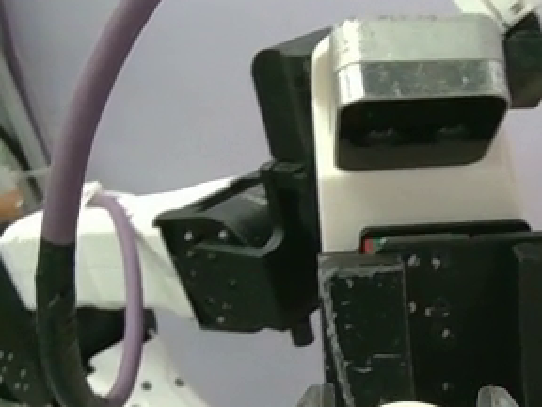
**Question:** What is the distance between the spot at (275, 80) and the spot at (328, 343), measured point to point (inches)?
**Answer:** Approx. 5.2 in.

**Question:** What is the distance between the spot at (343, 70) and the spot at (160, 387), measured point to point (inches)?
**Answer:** Approx. 15.1 in.

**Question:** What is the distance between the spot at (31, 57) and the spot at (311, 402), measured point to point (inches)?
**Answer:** Approx. 25.9 in.

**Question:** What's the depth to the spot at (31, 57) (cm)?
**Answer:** Approx. 74.1 cm.

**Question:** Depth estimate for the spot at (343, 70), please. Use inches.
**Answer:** Approx. 7.6 in.

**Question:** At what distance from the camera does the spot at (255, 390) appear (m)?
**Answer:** Approx. 0.836 m.

